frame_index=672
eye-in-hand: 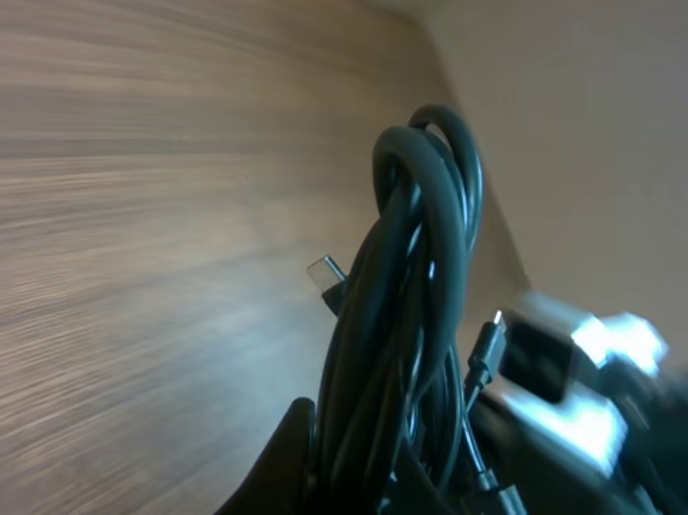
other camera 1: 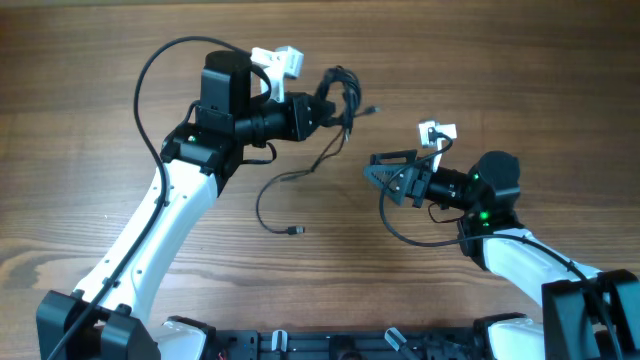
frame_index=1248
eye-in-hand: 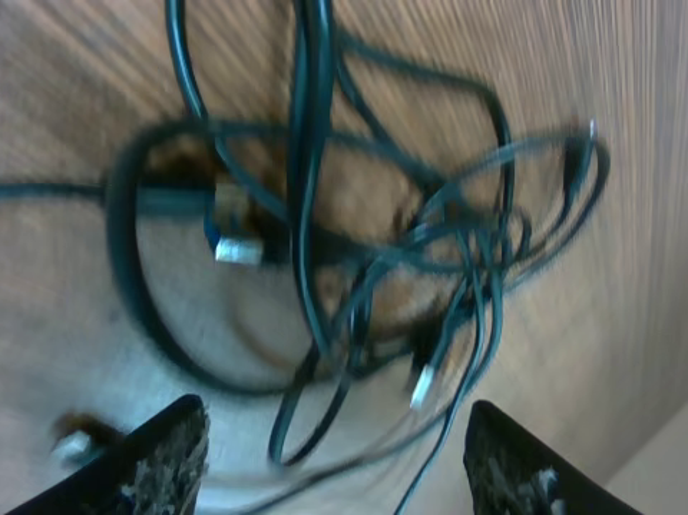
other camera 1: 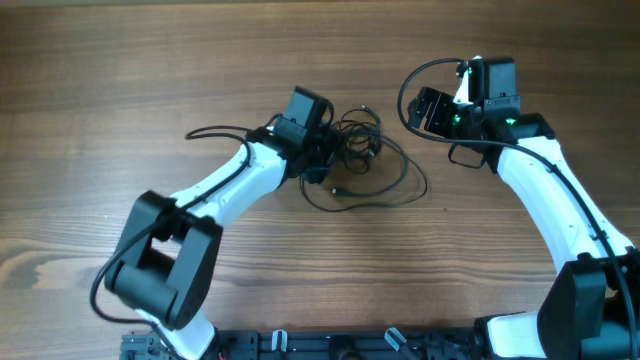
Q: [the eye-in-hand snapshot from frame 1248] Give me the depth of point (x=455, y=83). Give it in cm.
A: Approx. 13.5cm
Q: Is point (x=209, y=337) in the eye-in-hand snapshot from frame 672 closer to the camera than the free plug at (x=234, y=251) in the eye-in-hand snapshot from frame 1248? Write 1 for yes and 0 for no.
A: 0
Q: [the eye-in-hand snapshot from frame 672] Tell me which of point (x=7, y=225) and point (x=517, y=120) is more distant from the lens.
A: Point (x=517, y=120)
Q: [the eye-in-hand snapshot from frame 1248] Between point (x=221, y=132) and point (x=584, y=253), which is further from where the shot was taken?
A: Point (x=584, y=253)
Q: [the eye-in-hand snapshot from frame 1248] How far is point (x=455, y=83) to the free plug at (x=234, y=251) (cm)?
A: Approx. 7.9cm
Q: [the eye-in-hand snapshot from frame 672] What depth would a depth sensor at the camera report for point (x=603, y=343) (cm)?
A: Approx. 19.9cm
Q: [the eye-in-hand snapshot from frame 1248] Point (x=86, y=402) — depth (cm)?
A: Approx. 12.7cm
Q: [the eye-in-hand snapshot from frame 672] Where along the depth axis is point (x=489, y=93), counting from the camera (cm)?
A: Approx. 84.9cm
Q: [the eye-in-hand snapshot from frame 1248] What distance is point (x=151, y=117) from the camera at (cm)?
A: Approx. 9.9cm
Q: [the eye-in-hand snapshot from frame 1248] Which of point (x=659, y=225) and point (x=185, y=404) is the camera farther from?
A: Point (x=659, y=225)
